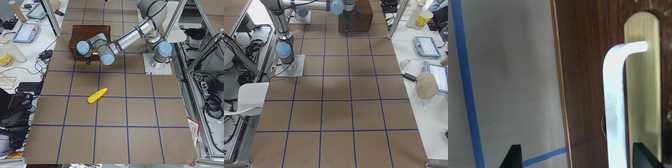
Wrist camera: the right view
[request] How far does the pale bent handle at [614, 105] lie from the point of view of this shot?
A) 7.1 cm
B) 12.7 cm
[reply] B) 12.7 cm
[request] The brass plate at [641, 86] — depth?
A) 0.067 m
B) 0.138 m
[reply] B) 0.138 m
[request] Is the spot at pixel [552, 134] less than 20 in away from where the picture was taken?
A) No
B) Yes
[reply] B) Yes
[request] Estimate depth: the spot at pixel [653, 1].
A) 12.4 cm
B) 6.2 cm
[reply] A) 12.4 cm
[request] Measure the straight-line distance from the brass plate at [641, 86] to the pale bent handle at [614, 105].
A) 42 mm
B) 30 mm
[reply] B) 30 mm
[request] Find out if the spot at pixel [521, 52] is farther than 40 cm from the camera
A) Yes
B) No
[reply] B) No
